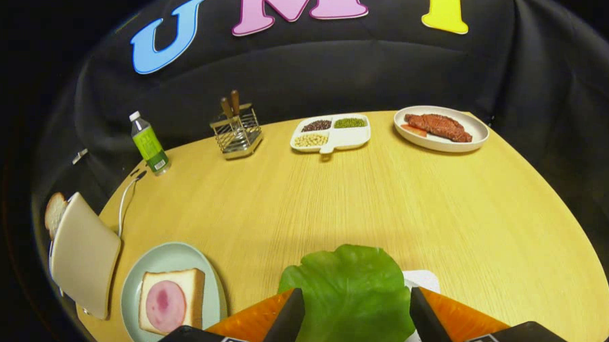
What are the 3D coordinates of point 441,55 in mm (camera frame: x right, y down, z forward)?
(366, -431, 491)

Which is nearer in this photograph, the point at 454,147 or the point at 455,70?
the point at 454,147

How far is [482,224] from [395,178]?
5.94 inches

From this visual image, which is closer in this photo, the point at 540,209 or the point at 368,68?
the point at 540,209

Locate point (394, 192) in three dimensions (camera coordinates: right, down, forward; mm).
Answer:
(124, 32, 290)

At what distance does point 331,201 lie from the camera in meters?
0.30

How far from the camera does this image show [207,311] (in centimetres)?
18.3

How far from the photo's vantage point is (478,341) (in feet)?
0.12

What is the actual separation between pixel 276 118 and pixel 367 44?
1.200 ft

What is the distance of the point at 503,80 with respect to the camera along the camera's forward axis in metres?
0.49

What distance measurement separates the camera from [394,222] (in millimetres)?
243

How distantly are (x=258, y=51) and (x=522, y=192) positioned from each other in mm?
716

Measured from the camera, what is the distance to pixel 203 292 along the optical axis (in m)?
0.20

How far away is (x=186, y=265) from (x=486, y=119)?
962mm

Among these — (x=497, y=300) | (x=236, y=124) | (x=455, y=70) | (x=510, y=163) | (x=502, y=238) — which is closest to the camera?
(x=497, y=300)

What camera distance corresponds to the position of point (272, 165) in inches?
16.94

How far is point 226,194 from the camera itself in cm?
38.5
